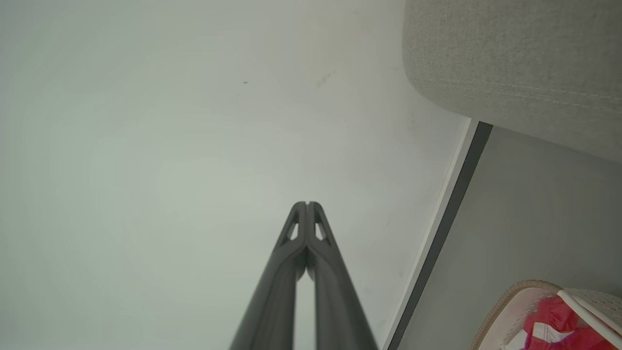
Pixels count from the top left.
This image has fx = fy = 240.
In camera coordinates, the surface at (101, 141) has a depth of 52.8 centimetres.
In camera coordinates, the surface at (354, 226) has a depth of 67.1 centimetres.
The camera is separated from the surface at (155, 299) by 75.4 centimetres.
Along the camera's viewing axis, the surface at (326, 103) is 52.6 centimetres out.
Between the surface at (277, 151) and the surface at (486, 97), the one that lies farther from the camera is the surface at (277, 151).
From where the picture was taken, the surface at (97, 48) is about 44.9 centimetres away.
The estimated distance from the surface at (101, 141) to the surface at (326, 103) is 52.3 centimetres.
